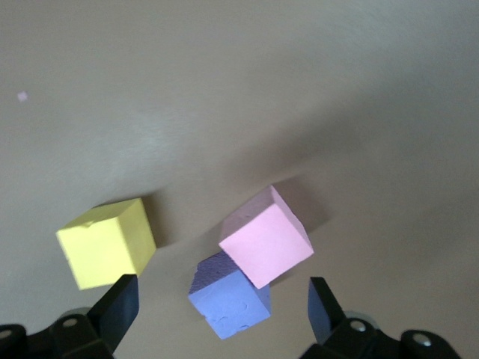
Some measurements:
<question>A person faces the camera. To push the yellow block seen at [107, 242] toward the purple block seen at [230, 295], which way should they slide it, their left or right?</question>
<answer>left</answer>
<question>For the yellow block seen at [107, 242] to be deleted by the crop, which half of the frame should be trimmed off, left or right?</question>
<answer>left</answer>
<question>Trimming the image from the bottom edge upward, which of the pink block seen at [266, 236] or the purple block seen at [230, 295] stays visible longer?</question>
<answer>the pink block</answer>
